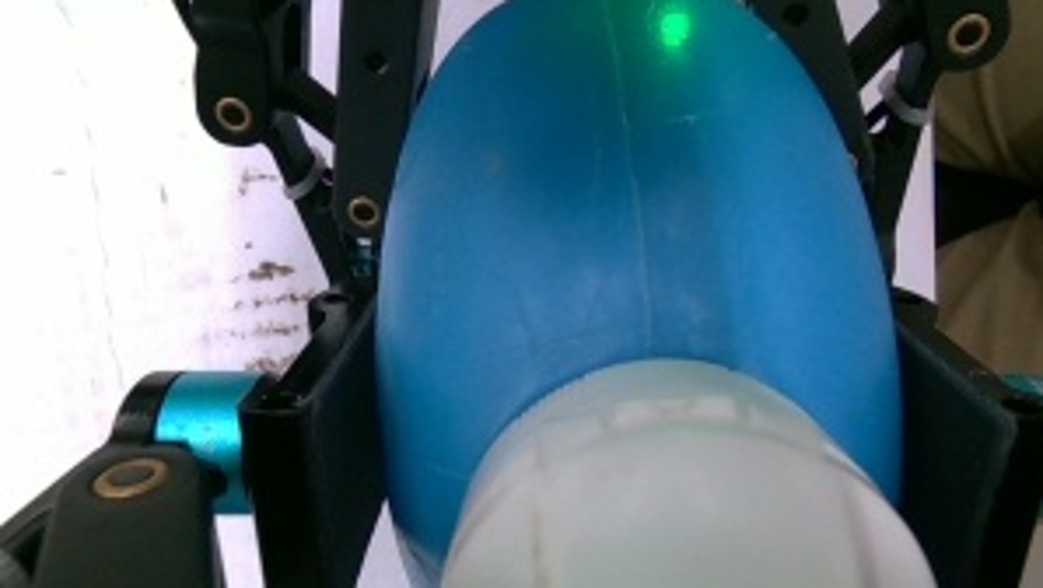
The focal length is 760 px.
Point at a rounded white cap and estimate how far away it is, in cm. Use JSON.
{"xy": [687, 572], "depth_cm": 5.2}
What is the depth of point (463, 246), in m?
0.075
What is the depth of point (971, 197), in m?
0.494
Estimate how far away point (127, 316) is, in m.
0.281
